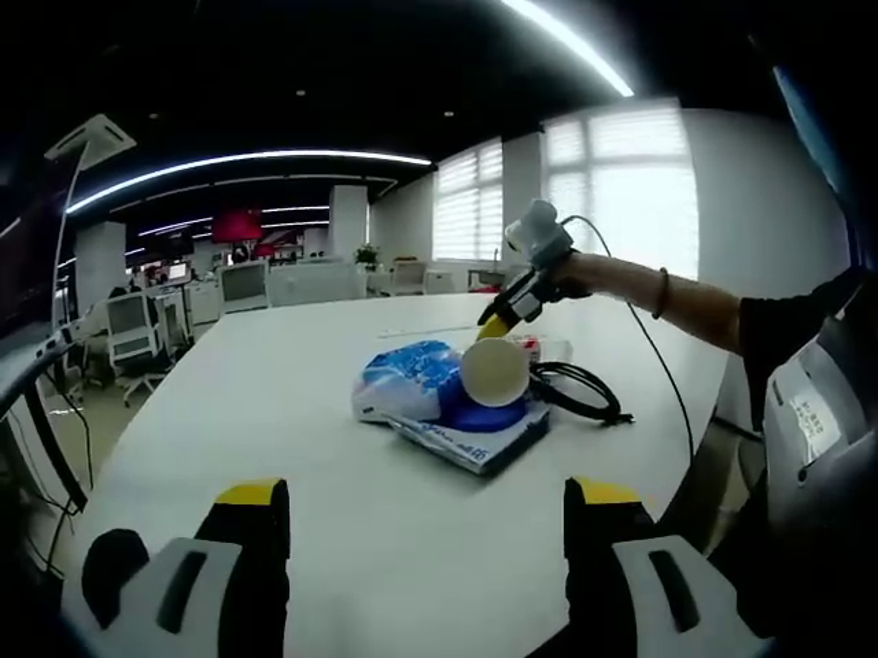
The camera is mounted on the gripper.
How far is the paper cup from me, looking through this camera?
Options: 46 cm | 30 cm | 111 cm | 71 cm

30 cm

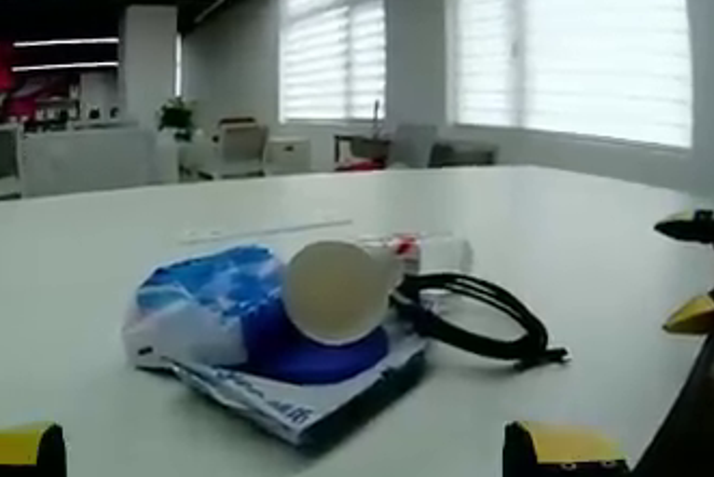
How far is the paper cup from me, looking through this camera?
Options: 31 cm | 17 cm

31 cm

